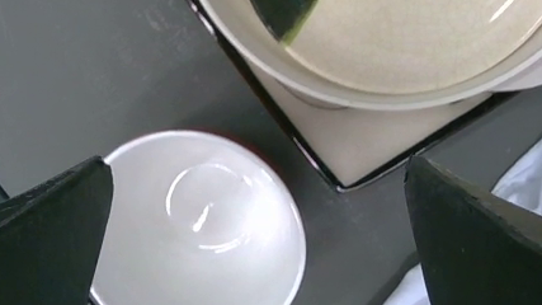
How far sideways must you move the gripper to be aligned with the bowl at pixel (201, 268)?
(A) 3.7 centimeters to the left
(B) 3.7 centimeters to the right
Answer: A
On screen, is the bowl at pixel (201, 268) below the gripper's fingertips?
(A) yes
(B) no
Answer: A
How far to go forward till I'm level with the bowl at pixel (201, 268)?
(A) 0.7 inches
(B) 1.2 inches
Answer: B
